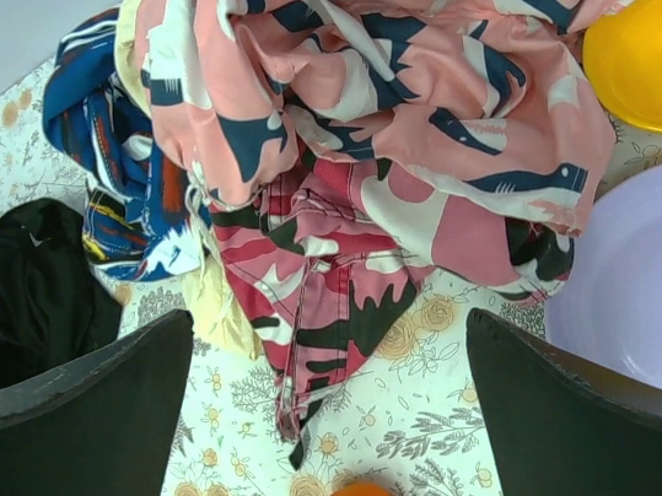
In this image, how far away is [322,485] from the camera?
42.0 centimetres

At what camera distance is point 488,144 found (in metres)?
0.274

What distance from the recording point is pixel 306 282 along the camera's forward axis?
1.229 ft

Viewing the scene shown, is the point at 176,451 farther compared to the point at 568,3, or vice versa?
the point at 176,451

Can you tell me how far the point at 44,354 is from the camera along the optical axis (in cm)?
55.6

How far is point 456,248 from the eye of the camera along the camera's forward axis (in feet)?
0.866

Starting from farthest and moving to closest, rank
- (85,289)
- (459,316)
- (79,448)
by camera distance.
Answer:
(85,289) > (459,316) > (79,448)

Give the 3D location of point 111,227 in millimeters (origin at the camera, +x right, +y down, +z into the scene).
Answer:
(-232, -21, 508)

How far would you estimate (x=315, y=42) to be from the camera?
0.835 ft

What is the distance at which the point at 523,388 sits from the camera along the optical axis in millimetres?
108

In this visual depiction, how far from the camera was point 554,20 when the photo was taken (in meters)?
0.278

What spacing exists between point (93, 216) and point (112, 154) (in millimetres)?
113

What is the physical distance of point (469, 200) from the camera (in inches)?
10.21

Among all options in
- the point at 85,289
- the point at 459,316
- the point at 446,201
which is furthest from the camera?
the point at 85,289

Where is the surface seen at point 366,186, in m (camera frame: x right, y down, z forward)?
(0.021, -0.037, 0.287)

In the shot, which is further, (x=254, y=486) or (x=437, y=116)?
(x=254, y=486)

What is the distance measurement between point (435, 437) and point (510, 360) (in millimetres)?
293

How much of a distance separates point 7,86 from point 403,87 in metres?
0.673

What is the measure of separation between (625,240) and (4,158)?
30.70 inches

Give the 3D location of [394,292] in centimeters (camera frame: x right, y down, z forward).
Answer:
(4.9, 3.5, 37.0)

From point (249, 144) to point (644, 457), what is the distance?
21.3 cm

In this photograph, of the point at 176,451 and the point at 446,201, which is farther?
the point at 176,451
